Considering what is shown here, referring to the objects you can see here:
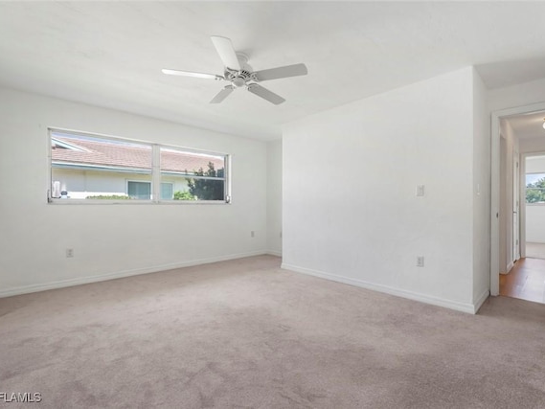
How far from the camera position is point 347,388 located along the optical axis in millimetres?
1738

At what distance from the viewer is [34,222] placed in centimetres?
380

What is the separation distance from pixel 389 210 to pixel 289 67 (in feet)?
7.03

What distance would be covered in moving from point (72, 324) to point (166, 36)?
108 inches

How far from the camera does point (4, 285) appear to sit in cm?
360

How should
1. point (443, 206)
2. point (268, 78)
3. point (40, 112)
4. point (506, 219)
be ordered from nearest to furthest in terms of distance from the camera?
1. point (268, 78)
2. point (443, 206)
3. point (40, 112)
4. point (506, 219)

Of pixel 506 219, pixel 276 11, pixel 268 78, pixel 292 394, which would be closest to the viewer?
pixel 292 394

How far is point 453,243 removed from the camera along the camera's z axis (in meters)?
2.98

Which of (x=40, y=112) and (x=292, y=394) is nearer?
(x=292, y=394)

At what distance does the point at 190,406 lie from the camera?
5.29ft

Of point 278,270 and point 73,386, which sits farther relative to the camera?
point 278,270

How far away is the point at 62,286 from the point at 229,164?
11.2 ft

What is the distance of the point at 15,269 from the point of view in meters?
3.67

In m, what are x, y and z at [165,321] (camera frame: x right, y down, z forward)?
(-1.03, 1.13, 2.78)

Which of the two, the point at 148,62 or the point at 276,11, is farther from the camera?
the point at 148,62

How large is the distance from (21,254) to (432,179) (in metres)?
5.08

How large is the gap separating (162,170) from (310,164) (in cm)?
259

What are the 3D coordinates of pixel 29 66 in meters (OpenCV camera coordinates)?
(-2.48, -1.41, 3.00)

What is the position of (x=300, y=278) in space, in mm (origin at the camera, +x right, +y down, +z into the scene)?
(426, 1114, 4293)

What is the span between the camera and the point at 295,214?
15.7 feet

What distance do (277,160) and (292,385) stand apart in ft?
16.5

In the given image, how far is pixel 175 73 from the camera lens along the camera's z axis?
250cm

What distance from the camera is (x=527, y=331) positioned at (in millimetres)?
2417
